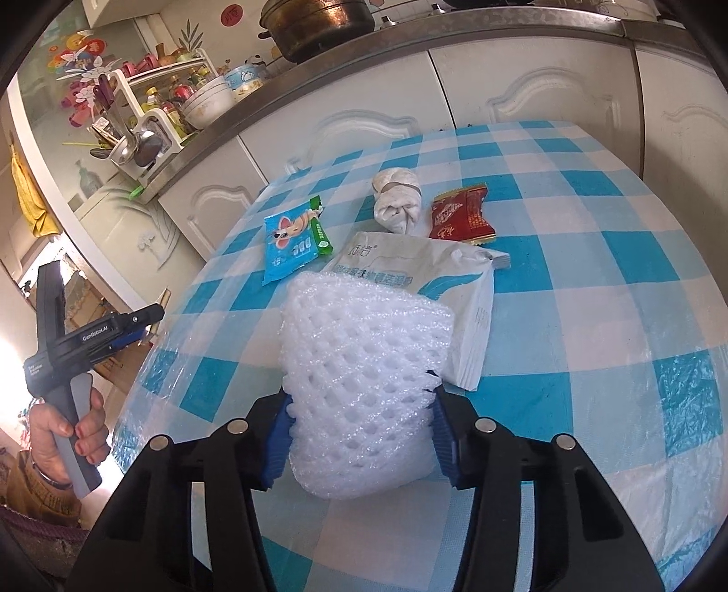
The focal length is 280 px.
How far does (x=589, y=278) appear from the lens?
13.7cm

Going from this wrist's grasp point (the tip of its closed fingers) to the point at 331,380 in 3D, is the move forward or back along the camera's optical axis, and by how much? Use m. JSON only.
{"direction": "back", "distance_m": 0.033}

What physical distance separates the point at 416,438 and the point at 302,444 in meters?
0.043

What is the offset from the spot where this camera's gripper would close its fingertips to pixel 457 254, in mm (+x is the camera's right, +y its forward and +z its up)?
(54, 31, 65)

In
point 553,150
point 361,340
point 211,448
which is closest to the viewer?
point 211,448

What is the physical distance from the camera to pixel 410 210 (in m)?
0.214

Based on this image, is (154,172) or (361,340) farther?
(154,172)

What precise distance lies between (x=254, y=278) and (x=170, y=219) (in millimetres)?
759

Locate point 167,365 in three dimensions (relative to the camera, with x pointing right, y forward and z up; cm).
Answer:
(-22.0, 24.9, -7.1)

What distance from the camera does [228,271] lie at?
12.96 inches

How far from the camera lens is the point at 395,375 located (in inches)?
3.85

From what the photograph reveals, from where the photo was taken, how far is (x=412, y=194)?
8.75 inches

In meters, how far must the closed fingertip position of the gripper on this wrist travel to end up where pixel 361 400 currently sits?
0.036

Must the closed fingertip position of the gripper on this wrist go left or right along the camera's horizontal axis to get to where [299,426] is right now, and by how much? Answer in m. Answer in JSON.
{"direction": "left", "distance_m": 0.026}

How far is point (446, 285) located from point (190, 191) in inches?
29.33

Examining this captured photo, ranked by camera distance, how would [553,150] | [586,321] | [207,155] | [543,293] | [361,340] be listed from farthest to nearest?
1. [207,155]
2. [553,150]
3. [543,293]
4. [586,321]
5. [361,340]

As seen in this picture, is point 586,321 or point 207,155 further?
point 207,155

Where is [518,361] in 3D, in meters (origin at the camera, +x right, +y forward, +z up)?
(0.079, 0.127, -0.031)

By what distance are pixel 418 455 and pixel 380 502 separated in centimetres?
3.7

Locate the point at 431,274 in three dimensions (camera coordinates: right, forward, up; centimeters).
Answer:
(3.8, 16.1, 1.6)

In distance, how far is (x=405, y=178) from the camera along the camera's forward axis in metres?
0.246

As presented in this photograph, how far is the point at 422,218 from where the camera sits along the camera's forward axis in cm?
24.2

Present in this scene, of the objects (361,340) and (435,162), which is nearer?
(361,340)

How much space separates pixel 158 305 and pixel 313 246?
0.175 m

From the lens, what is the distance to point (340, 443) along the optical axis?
91 mm

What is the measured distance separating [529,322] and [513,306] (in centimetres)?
1.6

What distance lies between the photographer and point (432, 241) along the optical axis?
182mm
